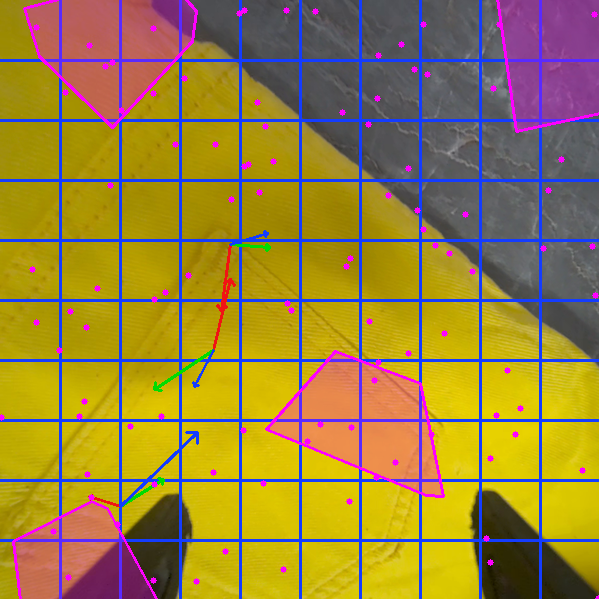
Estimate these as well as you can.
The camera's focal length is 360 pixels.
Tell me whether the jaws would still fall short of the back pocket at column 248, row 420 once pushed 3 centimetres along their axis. Yes.
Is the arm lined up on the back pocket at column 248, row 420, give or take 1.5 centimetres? No.
